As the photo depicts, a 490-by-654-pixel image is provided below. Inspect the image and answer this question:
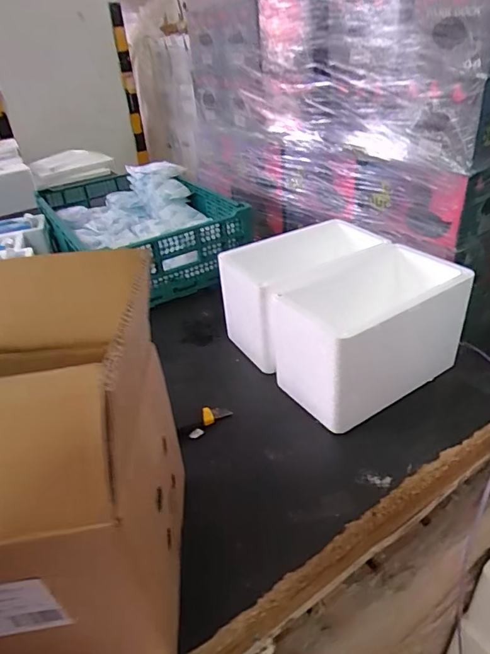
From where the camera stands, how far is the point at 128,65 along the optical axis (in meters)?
2.54

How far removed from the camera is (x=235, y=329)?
0.84 m

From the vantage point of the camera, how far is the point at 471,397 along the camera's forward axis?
0.73 m

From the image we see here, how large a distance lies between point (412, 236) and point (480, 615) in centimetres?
77.0

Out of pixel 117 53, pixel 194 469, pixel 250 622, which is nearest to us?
pixel 250 622

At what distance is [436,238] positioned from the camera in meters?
0.96

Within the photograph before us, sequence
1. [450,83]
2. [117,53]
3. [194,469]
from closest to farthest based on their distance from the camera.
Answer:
[194,469] → [450,83] → [117,53]

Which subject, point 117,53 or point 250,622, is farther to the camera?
point 117,53

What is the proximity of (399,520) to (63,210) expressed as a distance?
118.8 cm

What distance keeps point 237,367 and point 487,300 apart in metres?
0.63

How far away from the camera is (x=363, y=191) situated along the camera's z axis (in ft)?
3.52

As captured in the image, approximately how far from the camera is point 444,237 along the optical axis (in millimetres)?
954

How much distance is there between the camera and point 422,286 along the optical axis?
685 millimetres

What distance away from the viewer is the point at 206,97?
1.49m

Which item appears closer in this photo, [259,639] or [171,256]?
[259,639]

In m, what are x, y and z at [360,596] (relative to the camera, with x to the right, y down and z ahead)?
(0.157, 0.367, 0.623)

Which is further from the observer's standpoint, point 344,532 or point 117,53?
point 117,53

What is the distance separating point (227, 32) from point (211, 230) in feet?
2.05

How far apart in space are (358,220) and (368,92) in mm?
278

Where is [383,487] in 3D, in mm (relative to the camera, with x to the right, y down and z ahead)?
(185, 213, 608)

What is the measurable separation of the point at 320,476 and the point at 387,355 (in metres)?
0.20

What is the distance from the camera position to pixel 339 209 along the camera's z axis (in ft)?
3.82

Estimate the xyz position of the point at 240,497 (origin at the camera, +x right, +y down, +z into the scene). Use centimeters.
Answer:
(-0.6, 23.3, 62.6)
